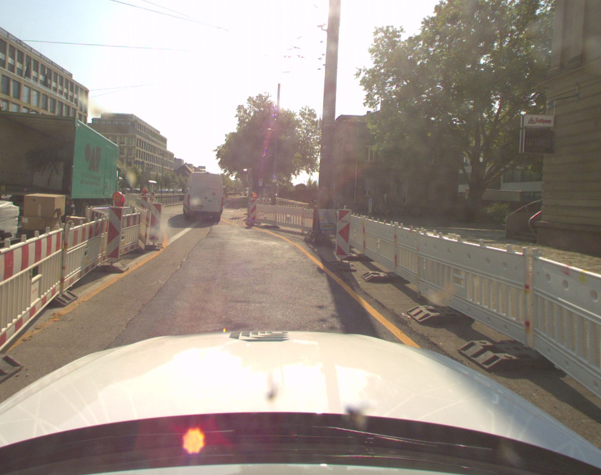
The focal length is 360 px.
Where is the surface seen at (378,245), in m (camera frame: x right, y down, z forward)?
(1.68, 0.15, 8.48)

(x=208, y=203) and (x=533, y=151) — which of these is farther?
(x=208, y=203)

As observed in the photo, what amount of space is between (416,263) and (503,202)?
4219 cm

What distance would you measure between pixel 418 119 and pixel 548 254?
2127 centimetres

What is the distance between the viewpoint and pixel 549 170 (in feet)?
44.8

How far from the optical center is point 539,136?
13151mm

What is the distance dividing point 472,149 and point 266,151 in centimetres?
2883

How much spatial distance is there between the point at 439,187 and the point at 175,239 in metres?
36.1

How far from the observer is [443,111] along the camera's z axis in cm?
3083

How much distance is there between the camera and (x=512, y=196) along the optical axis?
4395cm

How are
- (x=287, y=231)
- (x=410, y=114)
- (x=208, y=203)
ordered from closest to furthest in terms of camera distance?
1. (x=287, y=231)
2. (x=208, y=203)
3. (x=410, y=114)

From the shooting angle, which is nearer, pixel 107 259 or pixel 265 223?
pixel 107 259

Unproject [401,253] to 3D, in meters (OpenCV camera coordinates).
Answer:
(1.82, 0.27, 7.09)

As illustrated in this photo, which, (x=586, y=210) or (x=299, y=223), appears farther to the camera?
(x=299, y=223)

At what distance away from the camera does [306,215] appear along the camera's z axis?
1545cm

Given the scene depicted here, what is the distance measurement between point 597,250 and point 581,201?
63.1 inches

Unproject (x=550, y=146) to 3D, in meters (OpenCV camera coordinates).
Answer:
(8.42, -3.17, 13.25)

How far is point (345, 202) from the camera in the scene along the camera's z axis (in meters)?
40.6

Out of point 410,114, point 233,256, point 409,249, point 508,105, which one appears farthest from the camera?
point 508,105

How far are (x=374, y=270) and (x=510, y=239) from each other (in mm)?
9947

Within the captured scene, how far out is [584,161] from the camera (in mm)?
12398

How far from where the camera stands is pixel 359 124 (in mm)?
39508

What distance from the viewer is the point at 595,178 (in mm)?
12028
